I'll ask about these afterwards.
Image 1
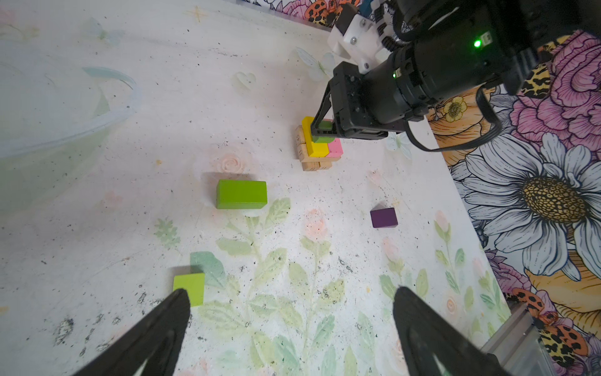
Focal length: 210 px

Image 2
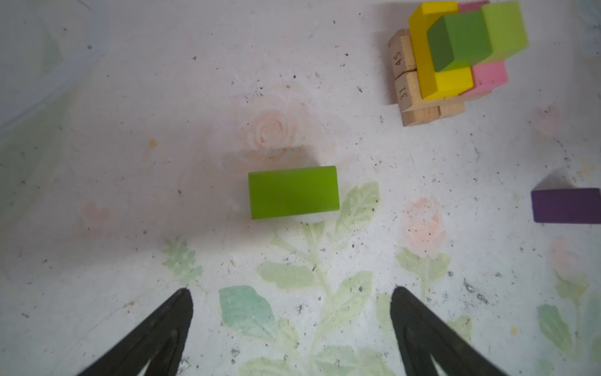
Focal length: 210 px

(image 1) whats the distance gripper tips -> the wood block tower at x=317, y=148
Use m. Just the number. 0.25
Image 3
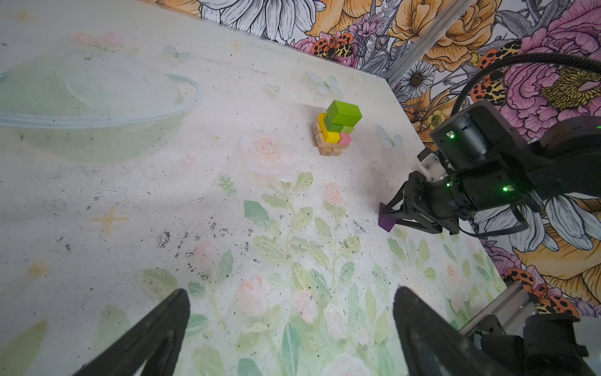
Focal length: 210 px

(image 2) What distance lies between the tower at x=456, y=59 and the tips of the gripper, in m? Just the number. 0.16
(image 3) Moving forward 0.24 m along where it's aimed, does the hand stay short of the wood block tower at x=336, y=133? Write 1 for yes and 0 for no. 1
